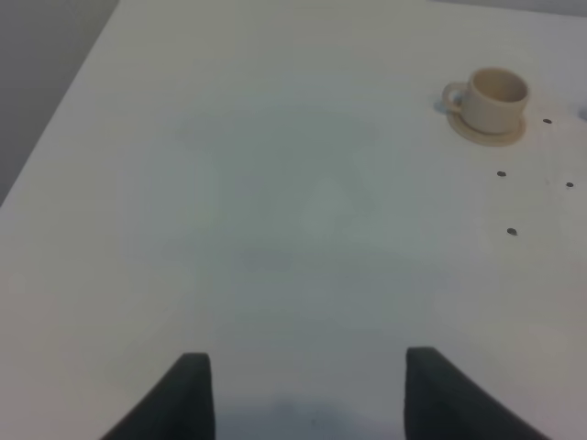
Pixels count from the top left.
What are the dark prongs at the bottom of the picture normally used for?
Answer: Gripping and picking things up
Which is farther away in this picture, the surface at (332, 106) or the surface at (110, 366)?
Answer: surface at (332, 106)
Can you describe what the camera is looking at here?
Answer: The view looks down on a mostly bare, pale surface, with a beige cup on a matching saucer near the upper right. A few small dark spots or bits are scattered near the cup, and a sliver of something bluish-grey shows at the right edge. Two dark gripper fingers reach in from the bottom.
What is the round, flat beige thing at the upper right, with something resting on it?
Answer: A saucer
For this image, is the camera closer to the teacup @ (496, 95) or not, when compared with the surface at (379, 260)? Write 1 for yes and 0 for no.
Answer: 0
